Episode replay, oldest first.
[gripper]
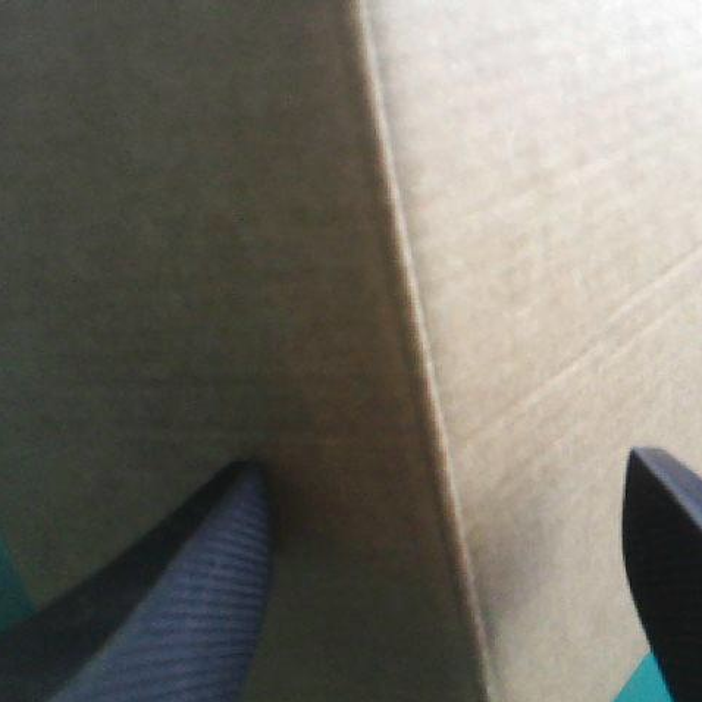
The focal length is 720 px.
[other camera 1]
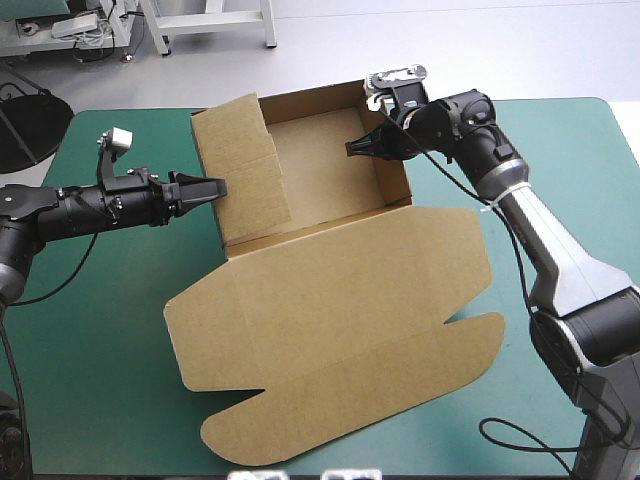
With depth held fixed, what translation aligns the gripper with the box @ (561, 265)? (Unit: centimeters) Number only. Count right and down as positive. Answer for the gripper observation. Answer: (+2.1, -3.5)
